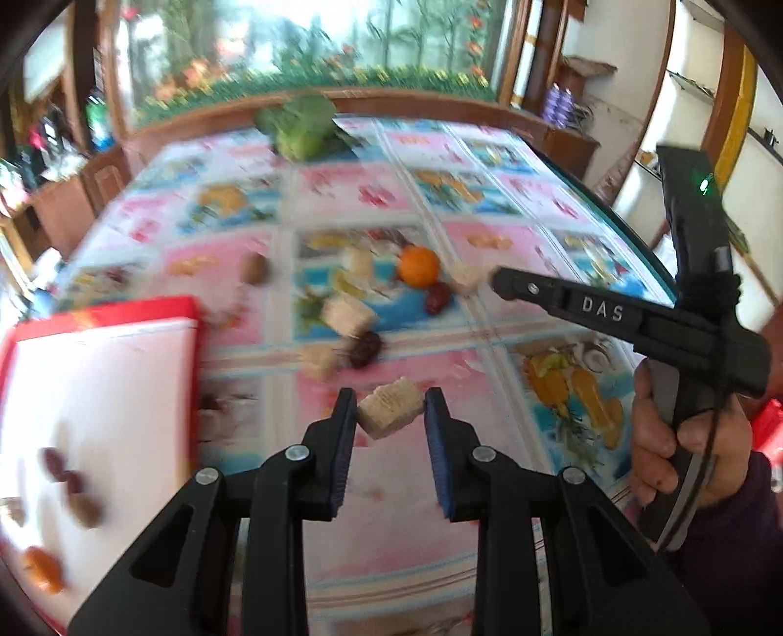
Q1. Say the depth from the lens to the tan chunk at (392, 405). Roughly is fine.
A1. 11 cm.

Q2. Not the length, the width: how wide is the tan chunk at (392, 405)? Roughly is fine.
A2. 2 cm.

